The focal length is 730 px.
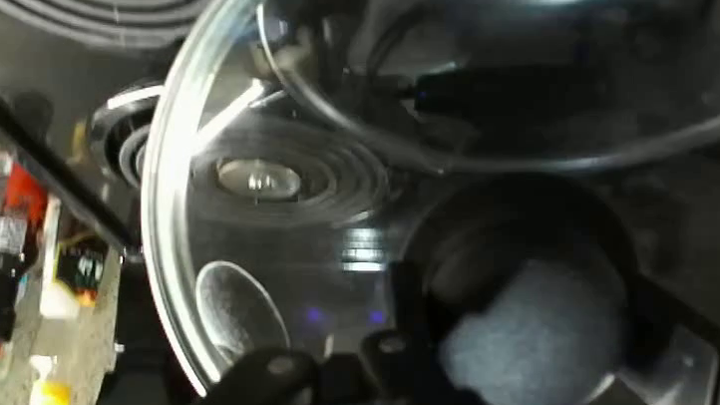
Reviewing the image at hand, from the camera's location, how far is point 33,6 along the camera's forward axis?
35.9cm

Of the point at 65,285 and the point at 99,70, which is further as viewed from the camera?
the point at 65,285

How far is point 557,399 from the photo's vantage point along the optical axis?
0.141 meters

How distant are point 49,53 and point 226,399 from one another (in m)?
0.360

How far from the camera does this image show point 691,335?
12.7 centimetres

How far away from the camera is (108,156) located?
0.517 m

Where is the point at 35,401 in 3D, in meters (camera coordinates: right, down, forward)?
(-0.307, 0.189, 0.695)

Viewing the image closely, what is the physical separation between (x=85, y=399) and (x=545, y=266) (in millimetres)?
683

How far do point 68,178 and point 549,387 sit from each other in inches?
19.74

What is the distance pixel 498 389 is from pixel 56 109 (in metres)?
0.412

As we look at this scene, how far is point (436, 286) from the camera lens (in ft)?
0.473

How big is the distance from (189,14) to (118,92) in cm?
11.1

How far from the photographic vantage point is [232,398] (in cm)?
10.8

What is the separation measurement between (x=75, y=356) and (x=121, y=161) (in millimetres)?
304

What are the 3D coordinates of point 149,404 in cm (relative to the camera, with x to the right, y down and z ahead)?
(-18.7, 18.0, 64.9)

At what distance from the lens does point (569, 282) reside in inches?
5.44

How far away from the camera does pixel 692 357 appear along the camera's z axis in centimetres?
12.5

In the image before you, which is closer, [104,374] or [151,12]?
[151,12]

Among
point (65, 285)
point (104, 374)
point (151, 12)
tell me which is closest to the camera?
point (151, 12)

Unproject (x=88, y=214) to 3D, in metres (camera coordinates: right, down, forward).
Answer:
(-0.227, 0.011, 0.620)

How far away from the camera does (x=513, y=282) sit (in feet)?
0.455

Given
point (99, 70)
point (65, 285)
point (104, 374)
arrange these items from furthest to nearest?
1. point (65, 285)
2. point (104, 374)
3. point (99, 70)
